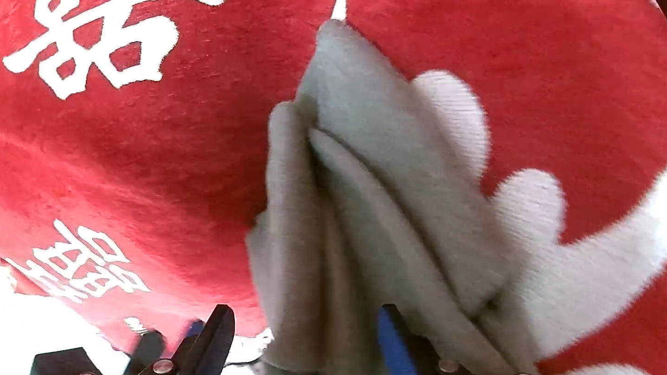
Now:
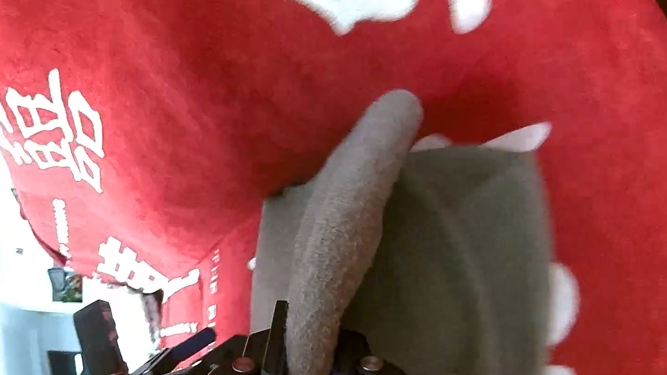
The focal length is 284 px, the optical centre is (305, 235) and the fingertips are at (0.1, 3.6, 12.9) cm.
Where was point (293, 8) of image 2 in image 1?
[128, 90]
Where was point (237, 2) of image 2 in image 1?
[100, 113]
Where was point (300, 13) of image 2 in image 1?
[133, 88]
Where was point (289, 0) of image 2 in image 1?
[121, 88]
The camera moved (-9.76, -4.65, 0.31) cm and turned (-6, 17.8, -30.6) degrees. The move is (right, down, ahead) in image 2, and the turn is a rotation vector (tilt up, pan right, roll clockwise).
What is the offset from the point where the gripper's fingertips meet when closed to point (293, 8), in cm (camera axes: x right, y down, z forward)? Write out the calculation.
Same point in image 1: (128, 90)
Lens distortion: too large to triangulate
Estimated depth: about 13.9 cm
Right of the camera: about -0.7 cm
Down from the camera: about -14.6 cm
From the fingertips = (right, down, depth) - fingertips = (-0.7, -14.6, 13.9) - (0.1, 3.6, 12.9) = (-0.8, -18.2, 1.0) cm
Between the fingers? no
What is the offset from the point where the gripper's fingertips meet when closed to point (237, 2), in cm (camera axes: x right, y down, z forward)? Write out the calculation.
Same point in image 1: (100, 113)
Lens distortion: too large to triangulate
Estimated depth: about 13.3 cm
Right of the camera: about -4.4 cm
Down from the camera: about -15.1 cm
From the fingertips = (right, down, depth) - fingertips = (-4.4, -15.1, 13.3) - (0.1, 3.6, 12.9) = (-4.5, -18.7, 0.4) cm
Between the fingers? no
